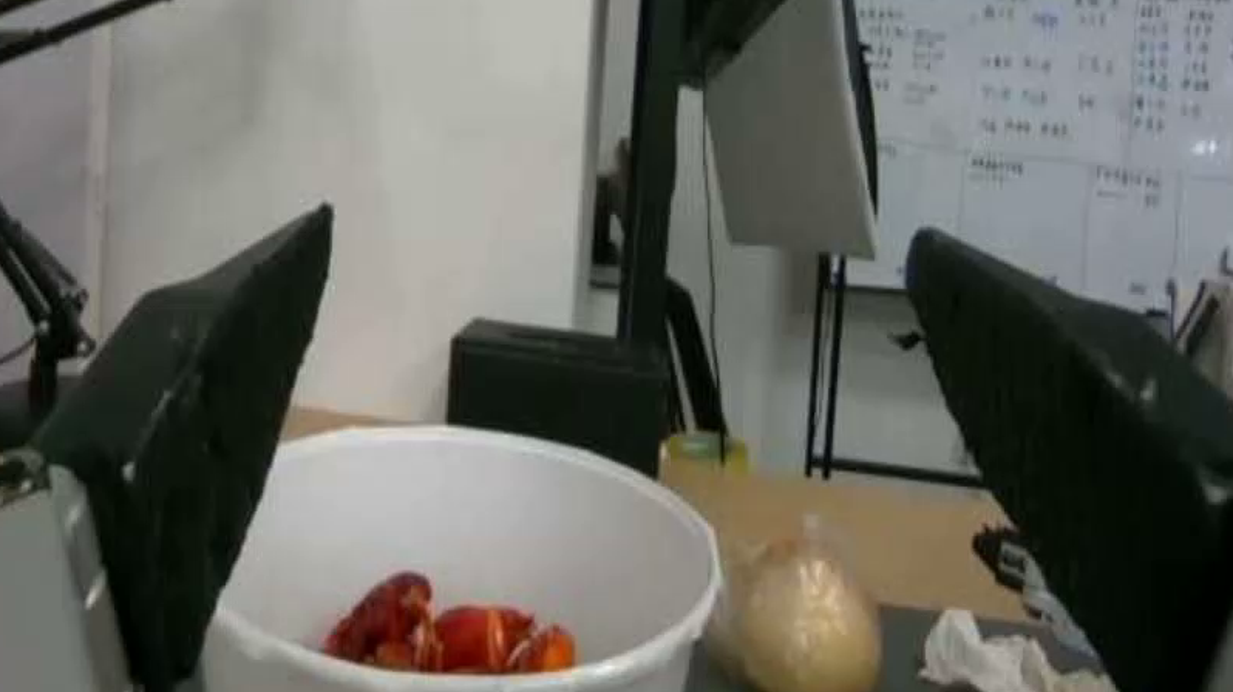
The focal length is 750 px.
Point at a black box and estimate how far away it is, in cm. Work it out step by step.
Pixel: (572, 388)
Edge pixels: (451, 359), (667, 416)
Size in pixels = √((667 - 451)² + (416 - 359)²) = 223 px
Physical size ≈ 20.2 cm
Distance = focal length · physical size / size in pixels = 750 · 20.2 / 223 = 67.9 cm
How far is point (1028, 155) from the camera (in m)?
2.79
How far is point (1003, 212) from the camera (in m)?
2.80
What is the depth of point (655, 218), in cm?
93.8
